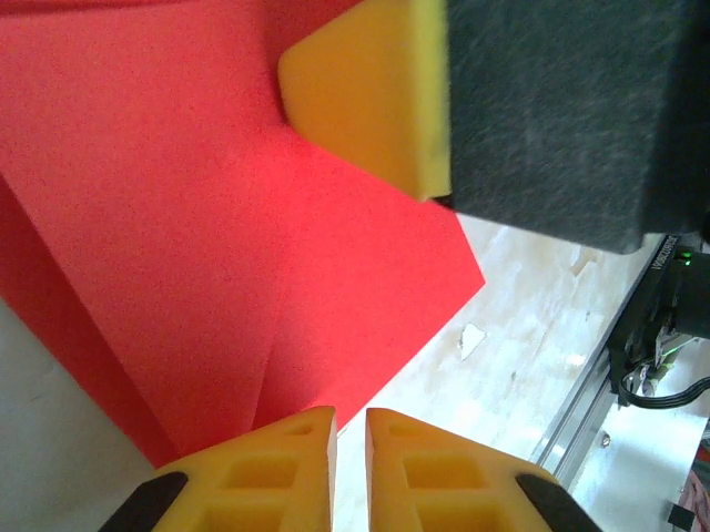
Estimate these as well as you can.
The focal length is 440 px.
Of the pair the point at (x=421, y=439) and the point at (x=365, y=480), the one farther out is the point at (x=365, y=480).
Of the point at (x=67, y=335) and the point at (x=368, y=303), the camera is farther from the point at (x=368, y=303).
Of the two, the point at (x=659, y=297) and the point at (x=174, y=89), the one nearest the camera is the point at (x=174, y=89).
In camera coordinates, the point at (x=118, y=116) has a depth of 2.7 inches.
